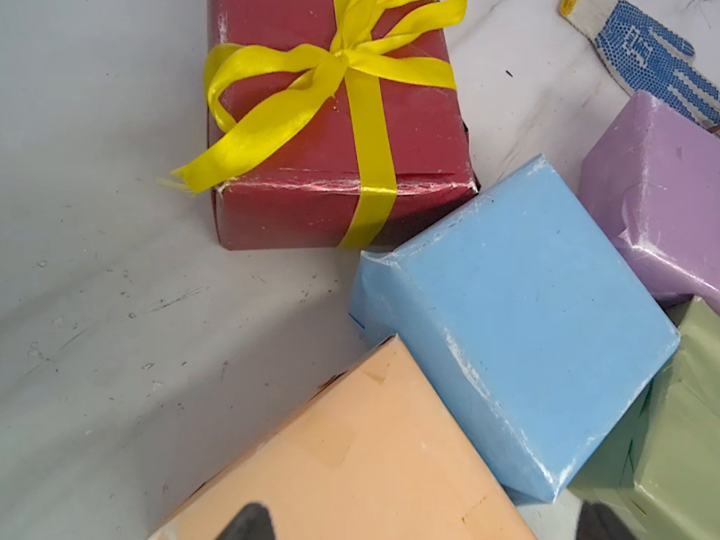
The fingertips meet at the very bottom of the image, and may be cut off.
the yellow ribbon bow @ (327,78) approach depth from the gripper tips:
19.5 cm
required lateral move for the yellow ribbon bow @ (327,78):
left
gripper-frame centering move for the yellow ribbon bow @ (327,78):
left by 5.3 cm, up by 4.9 cm
